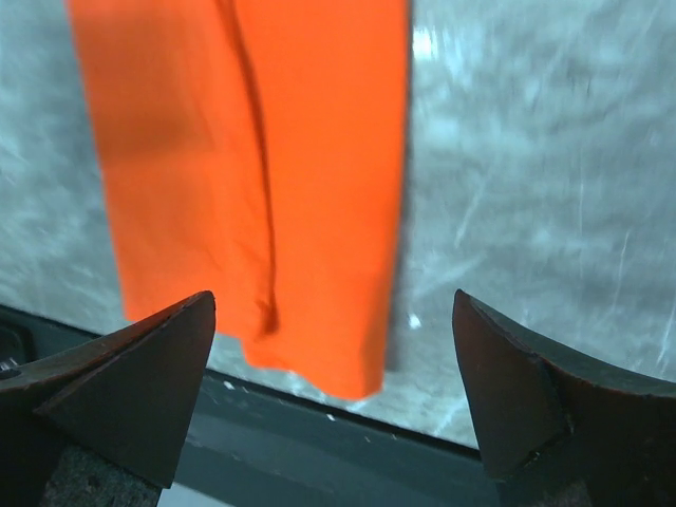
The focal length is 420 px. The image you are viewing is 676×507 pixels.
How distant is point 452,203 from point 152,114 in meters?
0.18

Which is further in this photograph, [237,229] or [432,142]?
[237,229]

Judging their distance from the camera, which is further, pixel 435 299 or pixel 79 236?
pixel 79 236

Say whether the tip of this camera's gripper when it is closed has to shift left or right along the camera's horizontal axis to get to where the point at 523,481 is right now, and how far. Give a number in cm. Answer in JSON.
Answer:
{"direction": "right", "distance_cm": 4.3}

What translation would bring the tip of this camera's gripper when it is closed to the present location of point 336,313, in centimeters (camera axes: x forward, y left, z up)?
(7.3, 0.0, -1.4)

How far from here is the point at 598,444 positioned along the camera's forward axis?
0.06 meters

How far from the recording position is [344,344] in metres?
0.22

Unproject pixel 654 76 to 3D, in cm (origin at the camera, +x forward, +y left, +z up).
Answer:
(16.1, -12.1, 6.9)

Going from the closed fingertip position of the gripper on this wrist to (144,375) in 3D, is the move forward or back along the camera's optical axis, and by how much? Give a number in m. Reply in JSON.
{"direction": "back", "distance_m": 0.051}

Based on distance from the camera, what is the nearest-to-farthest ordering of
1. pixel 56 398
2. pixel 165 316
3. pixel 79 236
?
pixel 56 398, pixel 165 316, pixel 79 236

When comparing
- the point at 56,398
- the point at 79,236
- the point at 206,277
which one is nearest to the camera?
the point at 56,398

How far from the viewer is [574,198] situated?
183mm

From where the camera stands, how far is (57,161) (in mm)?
295

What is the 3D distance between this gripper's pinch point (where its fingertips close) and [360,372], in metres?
0.08

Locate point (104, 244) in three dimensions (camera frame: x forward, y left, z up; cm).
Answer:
(30.3, 17.8, 0.5)

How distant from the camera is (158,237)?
10.65 inches

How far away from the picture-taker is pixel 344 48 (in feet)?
0.64

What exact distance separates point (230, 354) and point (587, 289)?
0.729 ft

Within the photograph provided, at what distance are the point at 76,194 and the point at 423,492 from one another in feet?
1.03

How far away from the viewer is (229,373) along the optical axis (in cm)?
29.4

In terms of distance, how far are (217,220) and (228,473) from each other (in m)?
0.20

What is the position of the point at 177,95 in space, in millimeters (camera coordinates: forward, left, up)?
(238, 97, 90)

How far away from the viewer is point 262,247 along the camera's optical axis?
0.24 metres

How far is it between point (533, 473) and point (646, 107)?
6.12 inches

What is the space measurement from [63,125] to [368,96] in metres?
0.22

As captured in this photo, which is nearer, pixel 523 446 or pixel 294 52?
pixel 523 446

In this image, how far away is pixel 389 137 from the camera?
199 mm
